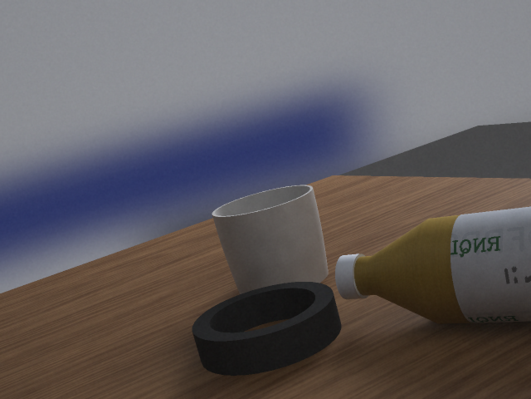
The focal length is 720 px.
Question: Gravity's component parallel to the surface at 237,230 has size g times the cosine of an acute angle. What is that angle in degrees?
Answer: roughly 1°

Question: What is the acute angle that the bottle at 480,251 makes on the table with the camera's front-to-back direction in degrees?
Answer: roughly 57°

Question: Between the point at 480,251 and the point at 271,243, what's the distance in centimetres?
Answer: roughly 20.7 cm

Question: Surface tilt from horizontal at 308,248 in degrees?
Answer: roughly 86°

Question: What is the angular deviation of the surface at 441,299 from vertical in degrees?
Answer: roughly 12°

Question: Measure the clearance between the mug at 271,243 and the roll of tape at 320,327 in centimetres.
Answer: roughly 3.7 cm

